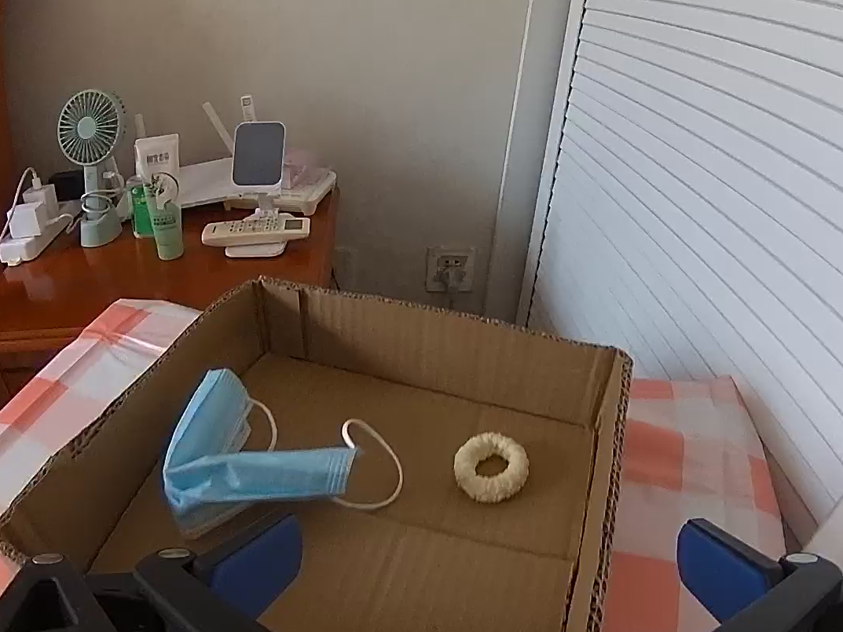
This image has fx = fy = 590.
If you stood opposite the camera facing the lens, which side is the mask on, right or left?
right

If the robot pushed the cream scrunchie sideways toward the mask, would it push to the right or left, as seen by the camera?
left

